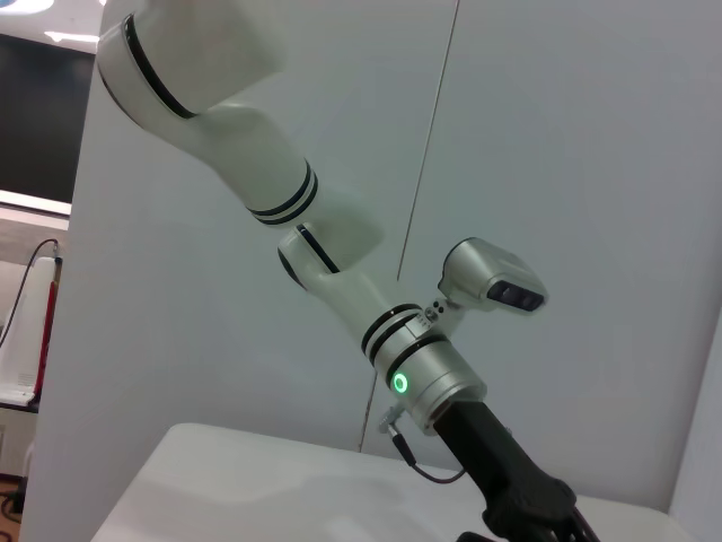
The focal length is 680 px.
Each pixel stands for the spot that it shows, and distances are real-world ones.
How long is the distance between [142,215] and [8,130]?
397.0 cm

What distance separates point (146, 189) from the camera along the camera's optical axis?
75.6 centimetres

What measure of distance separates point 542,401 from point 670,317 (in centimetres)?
17.4

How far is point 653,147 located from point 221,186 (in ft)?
1.577

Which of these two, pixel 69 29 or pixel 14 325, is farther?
pixel 69 29

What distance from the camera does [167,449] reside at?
68.1 centimetres

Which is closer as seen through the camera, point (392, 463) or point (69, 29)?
point (392, 463)

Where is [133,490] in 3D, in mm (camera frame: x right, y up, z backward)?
(-203, -189, -597)

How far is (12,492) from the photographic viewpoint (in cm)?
189.9

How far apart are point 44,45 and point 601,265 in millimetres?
4174

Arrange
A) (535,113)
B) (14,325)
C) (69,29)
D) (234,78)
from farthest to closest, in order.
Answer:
(69,29), (14,325), (535,113), (234,78)

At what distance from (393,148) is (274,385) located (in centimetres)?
30.1

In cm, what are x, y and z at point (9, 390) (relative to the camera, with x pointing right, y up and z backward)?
(-103.6, -33.9, -199.1)

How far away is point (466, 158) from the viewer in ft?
2.490

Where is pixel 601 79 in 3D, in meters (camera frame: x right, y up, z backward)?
(0.255, 0.211, -0.753)

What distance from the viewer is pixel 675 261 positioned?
2.556 ft

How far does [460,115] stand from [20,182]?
4.060 m

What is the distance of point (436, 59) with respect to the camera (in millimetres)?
744

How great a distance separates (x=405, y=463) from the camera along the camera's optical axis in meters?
0.789

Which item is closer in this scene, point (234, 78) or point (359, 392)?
point (234, 78)

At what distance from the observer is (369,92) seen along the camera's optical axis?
0.746 metres

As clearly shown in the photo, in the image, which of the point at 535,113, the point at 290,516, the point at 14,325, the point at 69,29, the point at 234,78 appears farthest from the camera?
the point at 69,29

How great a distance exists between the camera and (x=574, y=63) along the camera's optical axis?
0.750m
